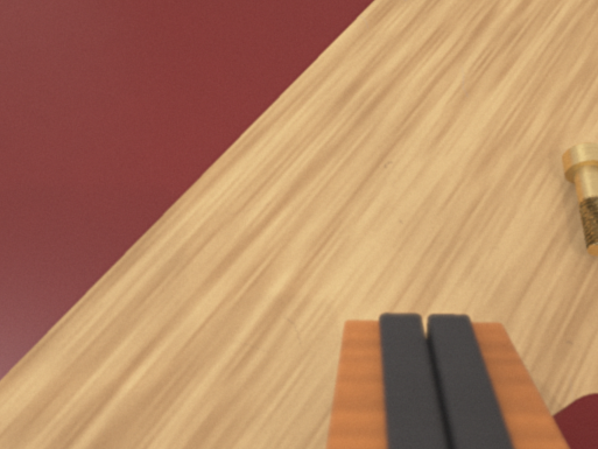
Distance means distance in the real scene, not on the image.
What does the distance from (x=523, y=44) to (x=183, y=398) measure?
0.156 meters

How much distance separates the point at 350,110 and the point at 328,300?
0.064m

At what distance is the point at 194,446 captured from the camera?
142 mm

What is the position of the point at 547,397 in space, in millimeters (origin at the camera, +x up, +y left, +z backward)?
(-42, -60, -143)

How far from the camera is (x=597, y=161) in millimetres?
163

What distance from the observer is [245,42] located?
0.207m

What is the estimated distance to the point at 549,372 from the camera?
5.75 inches

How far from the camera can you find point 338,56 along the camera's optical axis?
201mm

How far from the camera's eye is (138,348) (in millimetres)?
154

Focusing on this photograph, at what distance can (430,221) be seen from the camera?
6.63 inches

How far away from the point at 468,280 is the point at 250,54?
10.5cm

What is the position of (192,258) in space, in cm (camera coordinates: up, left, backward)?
(-0.9, 2.8, -16.5)

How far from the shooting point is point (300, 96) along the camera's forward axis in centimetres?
19.3
